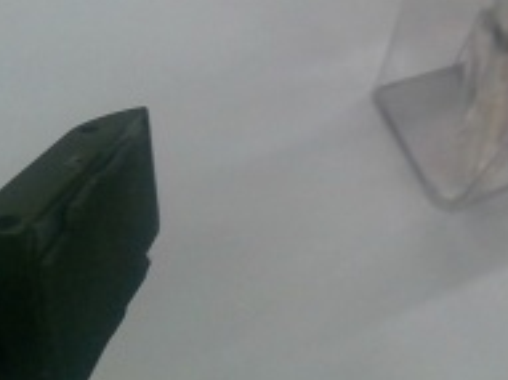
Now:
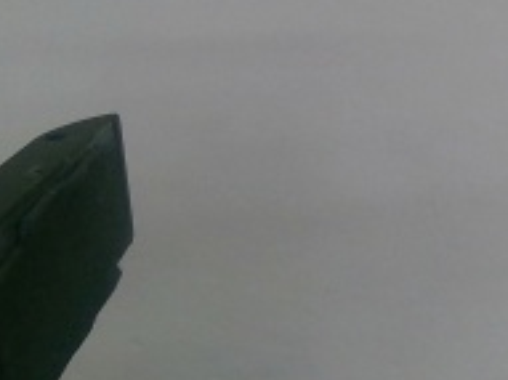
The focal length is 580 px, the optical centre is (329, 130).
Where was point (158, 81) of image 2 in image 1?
out of view
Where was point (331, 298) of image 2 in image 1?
out of view
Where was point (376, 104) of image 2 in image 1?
out of view
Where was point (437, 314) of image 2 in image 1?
out of view
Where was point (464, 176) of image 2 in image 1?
out of view
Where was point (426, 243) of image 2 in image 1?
out of view
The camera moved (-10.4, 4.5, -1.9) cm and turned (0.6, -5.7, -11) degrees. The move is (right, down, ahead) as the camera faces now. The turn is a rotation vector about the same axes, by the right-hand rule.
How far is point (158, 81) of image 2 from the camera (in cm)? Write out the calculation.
Same point in image 1: out of view, so can't triangulate
Depth ≈ 18.3 cm
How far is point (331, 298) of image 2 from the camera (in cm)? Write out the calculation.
Same point in image 1: out of view, so can't triangulate
Depth ≈ 15.5 cm
